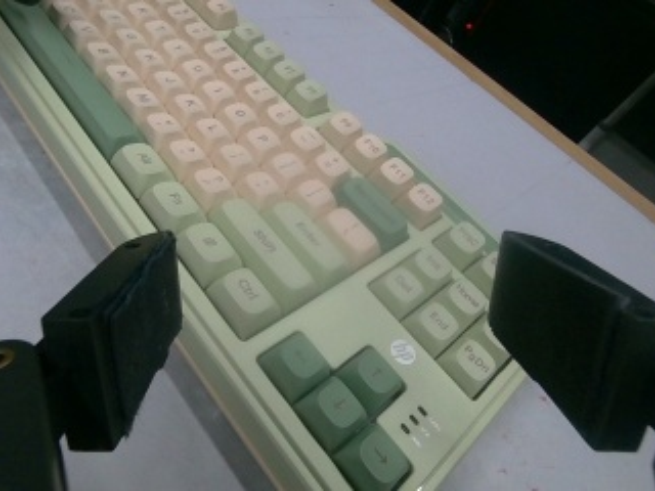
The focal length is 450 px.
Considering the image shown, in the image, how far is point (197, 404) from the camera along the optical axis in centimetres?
15.0

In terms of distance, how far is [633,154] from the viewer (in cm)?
145.8

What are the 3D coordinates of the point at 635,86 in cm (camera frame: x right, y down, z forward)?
(93.0, -48.1, 139.7)

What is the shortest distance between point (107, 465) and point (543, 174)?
0.358 meters

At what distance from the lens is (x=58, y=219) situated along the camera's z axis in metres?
0.173

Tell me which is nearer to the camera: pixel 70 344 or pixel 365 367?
pixel 70 344

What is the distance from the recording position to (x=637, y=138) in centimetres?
143.6

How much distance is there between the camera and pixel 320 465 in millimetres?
131

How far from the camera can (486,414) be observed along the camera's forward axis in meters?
0.164

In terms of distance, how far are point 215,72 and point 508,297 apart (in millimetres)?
194

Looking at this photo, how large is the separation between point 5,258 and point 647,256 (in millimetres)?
405

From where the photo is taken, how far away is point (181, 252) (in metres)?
0.159

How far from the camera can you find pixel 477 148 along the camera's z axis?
0.353 meters

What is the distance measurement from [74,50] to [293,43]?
7.41 inches

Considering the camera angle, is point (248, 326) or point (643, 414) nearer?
point (643, 414)

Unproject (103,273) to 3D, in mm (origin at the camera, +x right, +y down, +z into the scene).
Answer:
(-40, 5, 76)

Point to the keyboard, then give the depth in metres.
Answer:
[277, 154], 0.206 metres

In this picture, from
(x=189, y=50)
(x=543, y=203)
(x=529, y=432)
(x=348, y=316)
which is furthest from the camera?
(x=543, y=203)
